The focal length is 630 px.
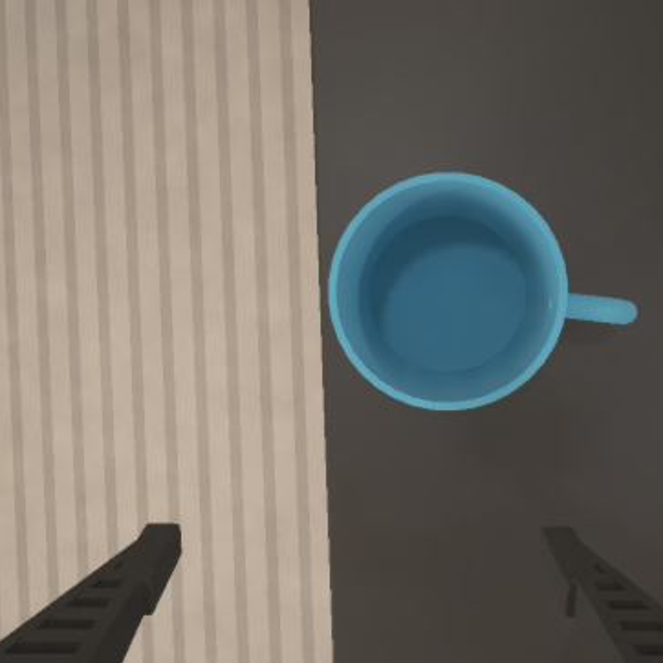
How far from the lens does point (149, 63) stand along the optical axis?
1082 millimetres

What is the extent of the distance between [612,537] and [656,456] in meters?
0.049

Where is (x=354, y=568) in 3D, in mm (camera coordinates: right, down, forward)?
(14, 131, 356)

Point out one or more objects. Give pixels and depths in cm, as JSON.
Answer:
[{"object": "mug", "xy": [453, 292], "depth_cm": 33.4}]

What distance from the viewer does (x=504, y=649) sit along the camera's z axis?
0.343 meters

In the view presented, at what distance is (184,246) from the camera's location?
3.564 ft

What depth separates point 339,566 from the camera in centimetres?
35.7

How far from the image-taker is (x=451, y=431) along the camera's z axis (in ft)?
1.122

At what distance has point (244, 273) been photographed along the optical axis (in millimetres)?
1069

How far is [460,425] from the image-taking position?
341 mm

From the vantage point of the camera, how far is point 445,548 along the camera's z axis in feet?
1.135

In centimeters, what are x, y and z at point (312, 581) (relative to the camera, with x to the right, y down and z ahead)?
(-2.9, 41.4, 107.5)
